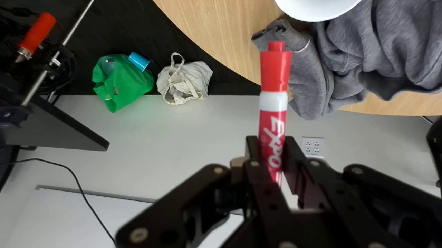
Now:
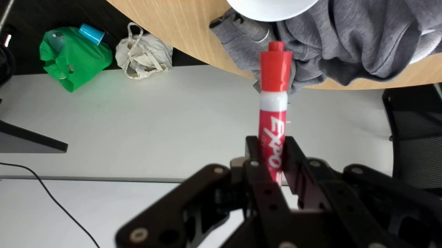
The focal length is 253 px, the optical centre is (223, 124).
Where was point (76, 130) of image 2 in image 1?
[112, 148]
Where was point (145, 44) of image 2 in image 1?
[185, 72]
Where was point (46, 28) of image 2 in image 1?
[101, 54]
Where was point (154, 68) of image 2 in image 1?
[191, 95]
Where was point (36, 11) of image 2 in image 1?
[95, 39]
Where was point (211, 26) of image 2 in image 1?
[253, 38]
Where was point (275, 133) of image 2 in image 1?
moved
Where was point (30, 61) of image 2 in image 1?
[81, 84]
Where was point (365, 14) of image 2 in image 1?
[410, 20]
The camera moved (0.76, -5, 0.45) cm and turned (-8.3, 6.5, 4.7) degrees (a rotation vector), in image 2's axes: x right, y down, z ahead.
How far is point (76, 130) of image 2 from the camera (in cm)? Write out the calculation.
Same point in image 1: (112, 148)
Lens distortion: small
Corrected for the turn = (112, 148) rotated by (8.3, -6.5, -4.7) degrees = (78, 122)
Shift in y = 122 − 130 = -8 px, too small to triangulate
Depth by eye ≈ 161.5 cm
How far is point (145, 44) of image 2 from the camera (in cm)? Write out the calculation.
Same point in image 1: (185, 72)
Lens distortion: small
Corrected for the turn = (185, 72) rotated by (8.3, -6.5, -4.7) degrees = (147, 35)
Shift in y = 35 − 44 = -9 px, too small to triangulate
Depth by eye ≈ 144.1 cm
